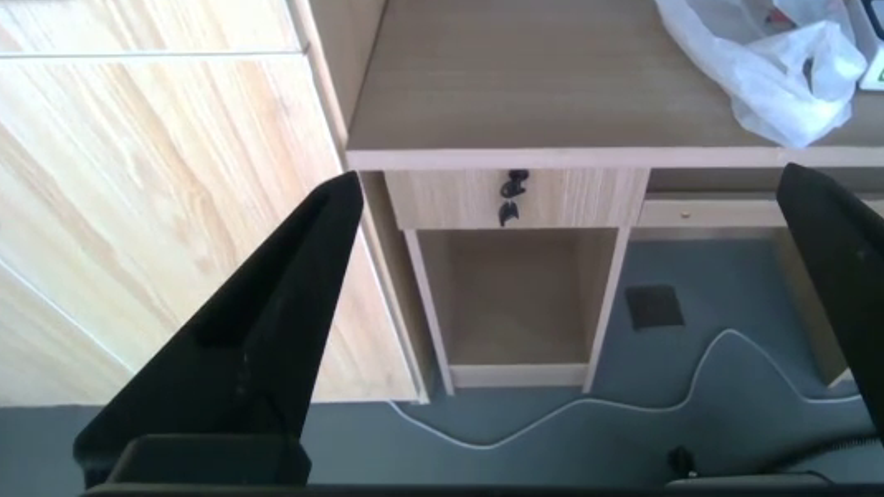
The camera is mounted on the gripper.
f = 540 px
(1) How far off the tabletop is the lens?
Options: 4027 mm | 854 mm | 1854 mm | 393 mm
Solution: 393 mm
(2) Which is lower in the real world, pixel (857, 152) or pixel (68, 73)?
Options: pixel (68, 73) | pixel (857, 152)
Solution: pixel (857, 152)
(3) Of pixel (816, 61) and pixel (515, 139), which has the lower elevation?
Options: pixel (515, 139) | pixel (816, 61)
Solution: pixel (515, 139)
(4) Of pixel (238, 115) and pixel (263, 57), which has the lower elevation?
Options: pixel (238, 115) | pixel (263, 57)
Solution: pixel (238, 115)
